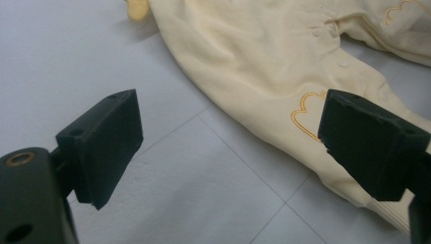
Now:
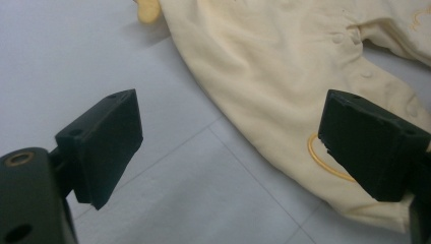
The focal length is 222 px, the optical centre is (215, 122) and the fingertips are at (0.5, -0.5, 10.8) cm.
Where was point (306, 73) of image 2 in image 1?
[287, 64]
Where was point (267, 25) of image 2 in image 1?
[251, 21]
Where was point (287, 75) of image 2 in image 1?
[269, 65]
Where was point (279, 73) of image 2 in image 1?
[262, 64]
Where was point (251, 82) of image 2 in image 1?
[237, 73]
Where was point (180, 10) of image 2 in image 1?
[168, 8]
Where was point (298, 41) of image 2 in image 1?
[280, 35]
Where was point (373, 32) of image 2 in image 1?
[350, 26]
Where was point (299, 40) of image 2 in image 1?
[281, 34]
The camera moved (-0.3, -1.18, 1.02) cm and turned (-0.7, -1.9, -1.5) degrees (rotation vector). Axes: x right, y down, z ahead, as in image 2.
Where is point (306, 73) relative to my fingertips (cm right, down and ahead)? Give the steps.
In image 1: (287, 64)
Lens distortion: small
Corrected for the turn = (287, 64) rotated by (0.7, 1.9, 1.5) degrees = (297, 62)
Shift in y = 62 - 73 = -11 px
Pixels from centre = 62 - 122 = -60 px
Depth = (focal length * move down - pixels from centre * move ahead) / shift = (222 * (-1.18) - (-60) * 1.02) / (-11) = (-261.96 - (-61.2)) / (-11) = -200.76 / (-11) = 18.3 cm
Right of the camera = (x - centre x) * depth / focal length = (306 - 215) * 18.3 / 222 = 7.5 cm
Down from the camera = (y - centre y) * depth / focal length = (73 - 122) * 18.3 / 222 = -4.0 cm
From the fingertips = (right, down, depth) - fingertips = (7.5, -4.0, 18.3) - (0.5, -0.5, 10.8) = (7.0, -3.5, 7.5) cm
If I closed now, would that point be between the fingertips? no
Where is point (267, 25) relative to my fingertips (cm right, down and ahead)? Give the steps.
In image 1: (251, 21)
Lens distortion: small
Corrected for the turn = (251, 21) rotated by (0.7, 1.9, 1.5) degrees = (262, 18)
Shift in y = 18 - 25 = -7 px, too small to triangulate
Depth by eye ≈ 21.0 cm
Right of the camera = (x - centre x) * depth / focal length = (267 - 215) * 21.0 / 222 = 4.9 cm
Down from the camera = (y - centre y) * depth / focal length = (25 - 122) * 21.0 / 222 = -9.2 cm
From the fingertips = (right, down, depth) - fingertips = (4.9, -9.2, 21.0) - (0.5, -0.5, 10.8) = (4.4, -8.7, 10.2) cm
If I closed now, would that point be between the fingertips? no
